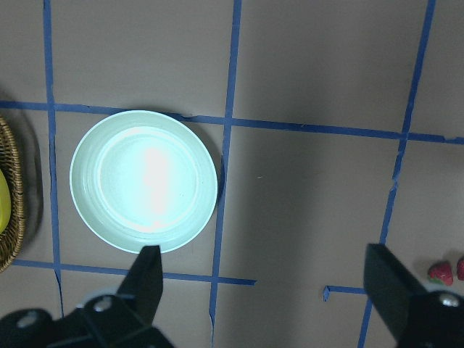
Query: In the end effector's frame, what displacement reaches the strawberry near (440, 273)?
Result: The fingertips will meet the strawberry near (440, 273) after a gripper-frame move of 10.8 inches to the right, 6.8 inches down and 12.0 inches forward.
